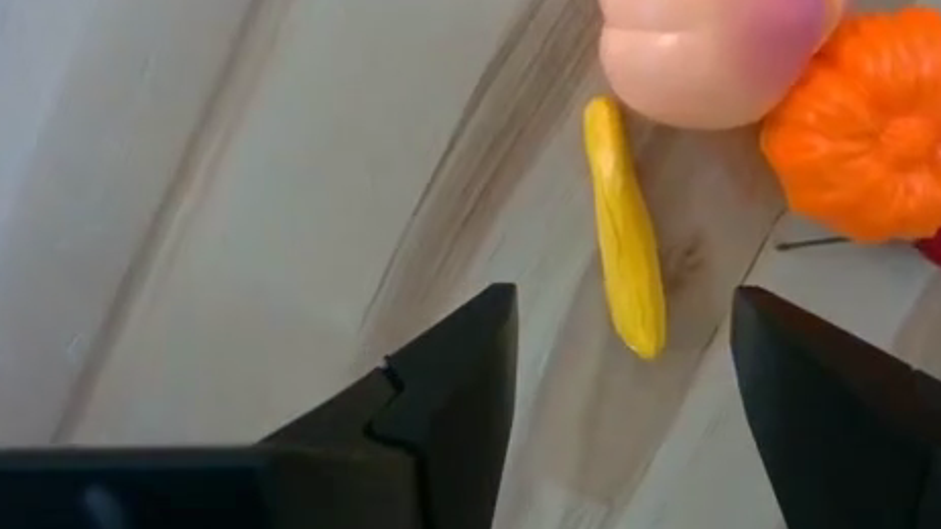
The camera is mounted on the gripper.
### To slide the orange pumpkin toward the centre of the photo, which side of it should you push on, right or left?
right

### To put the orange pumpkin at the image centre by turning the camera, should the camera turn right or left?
right

